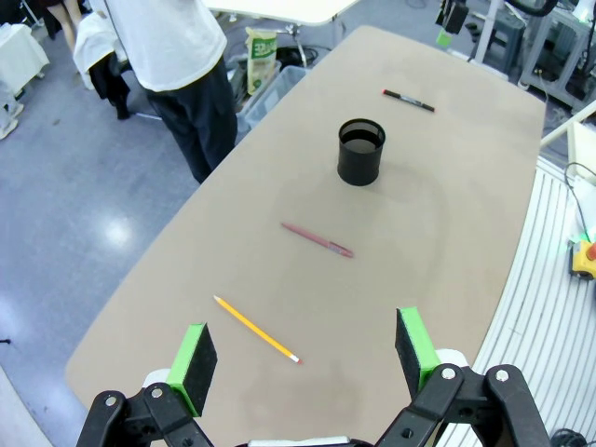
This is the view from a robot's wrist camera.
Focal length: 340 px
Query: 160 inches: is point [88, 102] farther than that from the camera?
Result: No
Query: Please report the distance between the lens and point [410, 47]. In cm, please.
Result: Roughly 84.2 centimeters
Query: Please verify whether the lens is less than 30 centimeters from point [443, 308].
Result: No
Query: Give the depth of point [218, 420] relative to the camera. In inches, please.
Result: Roughly 18.4 inches
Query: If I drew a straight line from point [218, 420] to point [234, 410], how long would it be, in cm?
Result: Roughly 3.2 centimeters
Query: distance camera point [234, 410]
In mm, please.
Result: Roughly 475 millimeters
